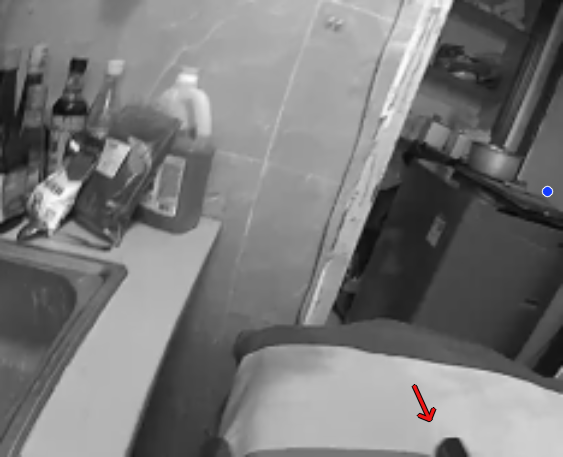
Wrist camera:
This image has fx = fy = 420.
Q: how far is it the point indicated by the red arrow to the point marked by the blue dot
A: Best guess: 1486 mm.
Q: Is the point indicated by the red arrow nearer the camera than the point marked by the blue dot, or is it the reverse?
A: Closer: the point indicated by the red arrow
